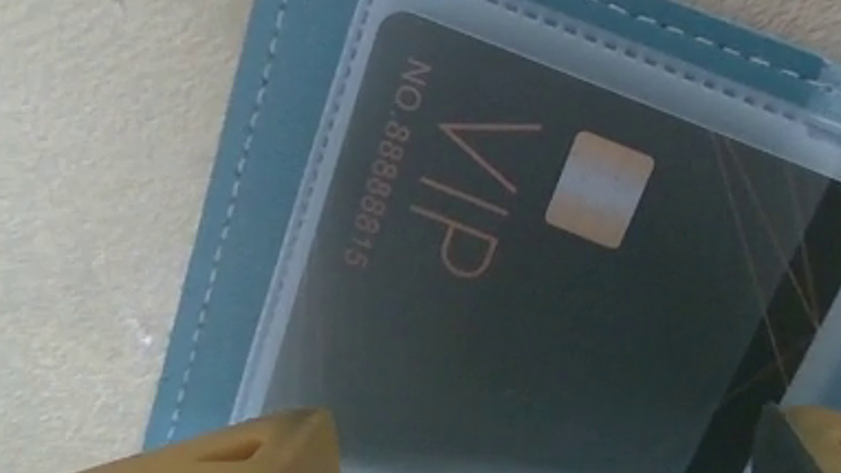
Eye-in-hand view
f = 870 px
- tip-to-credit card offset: 0.002 m right, 0.013 m up, 0.011 m forward.
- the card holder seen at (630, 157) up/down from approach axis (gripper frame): 0.028 m up.
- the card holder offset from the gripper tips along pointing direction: 0.014 m.
